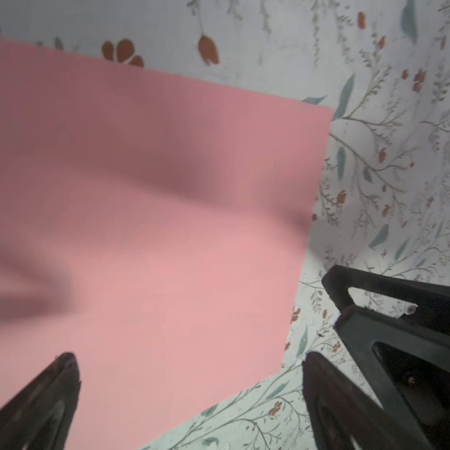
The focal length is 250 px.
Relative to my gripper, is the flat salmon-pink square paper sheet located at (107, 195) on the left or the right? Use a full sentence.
To center on the flat salmon-pink square paper sheet located at (107, 195), the arm must translate left.
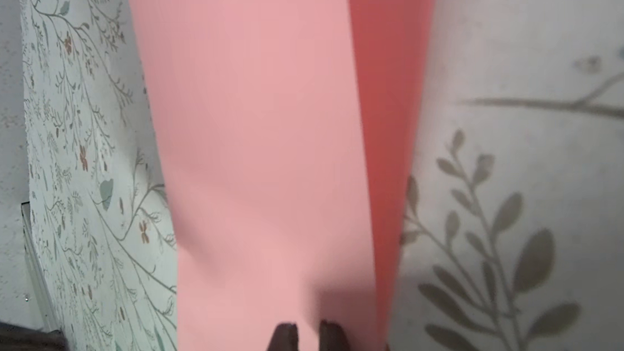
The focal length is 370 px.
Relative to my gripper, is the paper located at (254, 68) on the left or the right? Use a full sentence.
To center on the paper located at (254, 68), the arm must translate left.
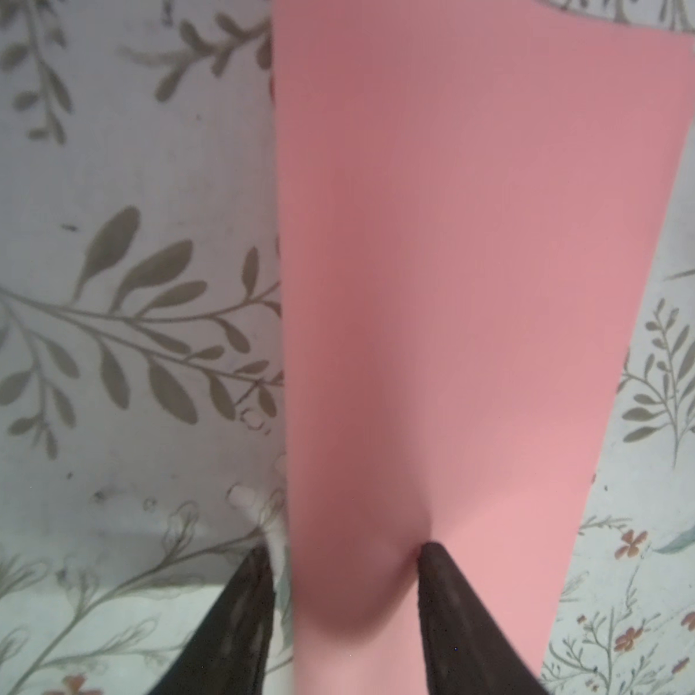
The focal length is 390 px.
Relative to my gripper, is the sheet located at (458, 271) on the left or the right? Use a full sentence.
To center on the sheet located at (458, 271), the arm must translate right.
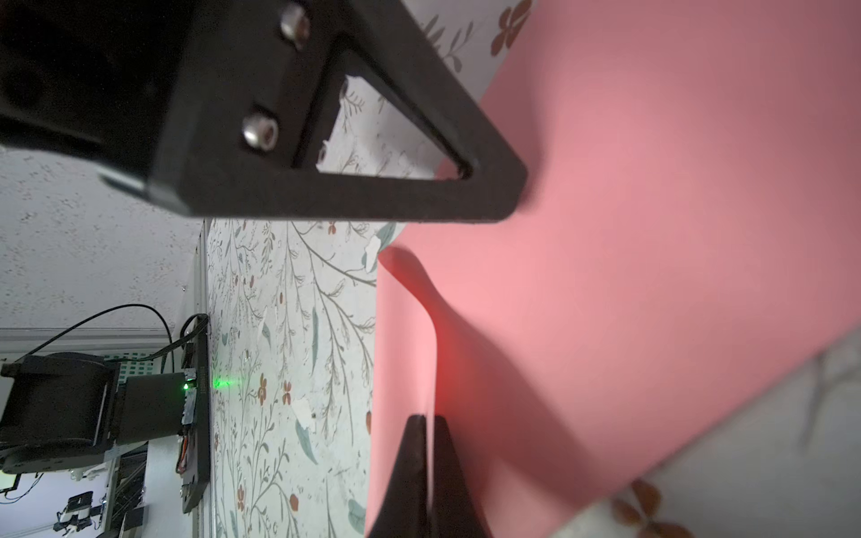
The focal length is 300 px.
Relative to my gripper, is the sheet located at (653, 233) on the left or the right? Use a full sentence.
To center on the sheet located at (653, 233), the arm must translate right.
